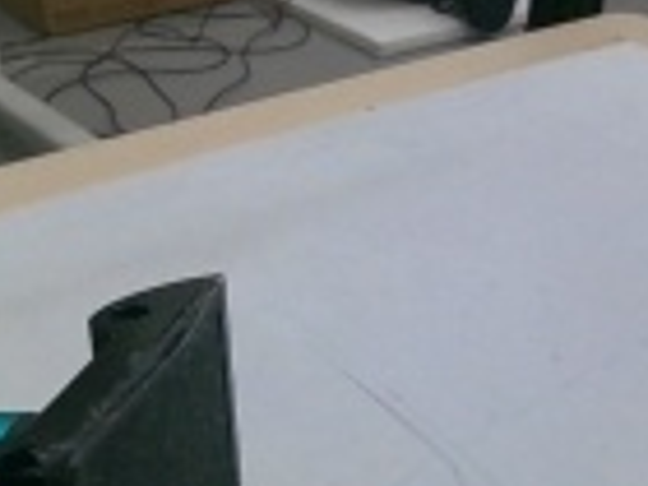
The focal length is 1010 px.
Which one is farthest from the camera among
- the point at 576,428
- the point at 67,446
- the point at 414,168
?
the point at 414,168

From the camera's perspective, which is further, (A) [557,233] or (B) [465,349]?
(A) [557,233]

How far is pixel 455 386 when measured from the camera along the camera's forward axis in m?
0.310

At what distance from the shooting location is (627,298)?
352mm

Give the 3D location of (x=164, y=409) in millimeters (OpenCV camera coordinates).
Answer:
(-13, 14, 85)

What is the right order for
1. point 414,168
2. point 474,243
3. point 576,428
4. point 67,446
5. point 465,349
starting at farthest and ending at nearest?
point 414,168 > point 474,243 > point 465,349 > point 576,428 > point 67,446

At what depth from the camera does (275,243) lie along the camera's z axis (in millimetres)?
384

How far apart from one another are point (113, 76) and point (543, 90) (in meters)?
1.777

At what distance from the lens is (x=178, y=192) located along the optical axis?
0.416 meters

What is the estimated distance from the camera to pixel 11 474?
69 mm

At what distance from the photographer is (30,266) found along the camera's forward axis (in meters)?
0.369

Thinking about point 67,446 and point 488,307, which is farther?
point 488,307

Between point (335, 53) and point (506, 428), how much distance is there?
2.104 metres

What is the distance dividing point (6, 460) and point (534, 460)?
0.231m

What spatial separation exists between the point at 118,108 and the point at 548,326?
5.915 ft

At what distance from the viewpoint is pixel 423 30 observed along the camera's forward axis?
237.1cm

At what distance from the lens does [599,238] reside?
1.272 ft

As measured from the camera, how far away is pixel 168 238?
0.386 metres

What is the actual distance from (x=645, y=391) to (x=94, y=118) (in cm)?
180.5

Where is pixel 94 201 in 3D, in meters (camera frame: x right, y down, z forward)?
(-0.087, -0.016, 0.411)

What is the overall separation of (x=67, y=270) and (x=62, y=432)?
0.993 ft

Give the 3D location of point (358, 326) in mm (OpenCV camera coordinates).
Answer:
(12, 28, 337)

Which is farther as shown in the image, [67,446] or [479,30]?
[479,30]
